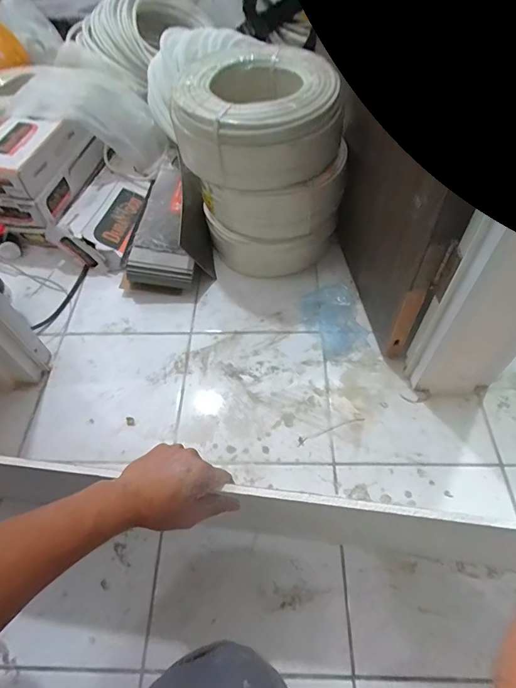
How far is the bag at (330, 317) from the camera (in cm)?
90.1
